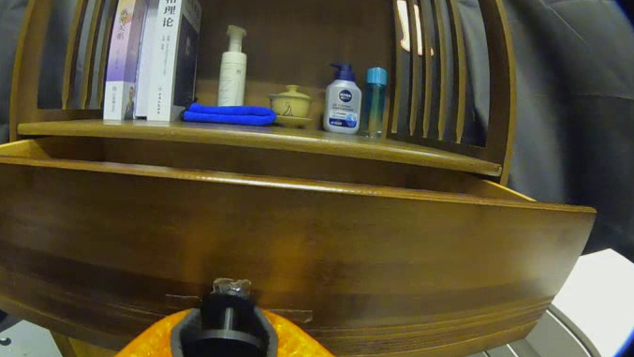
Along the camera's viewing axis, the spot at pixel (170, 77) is 0.37 metres out.
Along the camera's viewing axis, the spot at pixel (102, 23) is 0.34 metres out.
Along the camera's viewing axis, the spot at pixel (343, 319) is 0.16 metres out.
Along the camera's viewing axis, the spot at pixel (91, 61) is 0.34 metres out.
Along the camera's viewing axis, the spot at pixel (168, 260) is 0.14 metres out.
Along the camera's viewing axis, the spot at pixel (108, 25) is 0.35 metres out.
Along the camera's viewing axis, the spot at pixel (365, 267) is 0.16 metres out.
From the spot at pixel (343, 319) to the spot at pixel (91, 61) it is 0.49 metres.
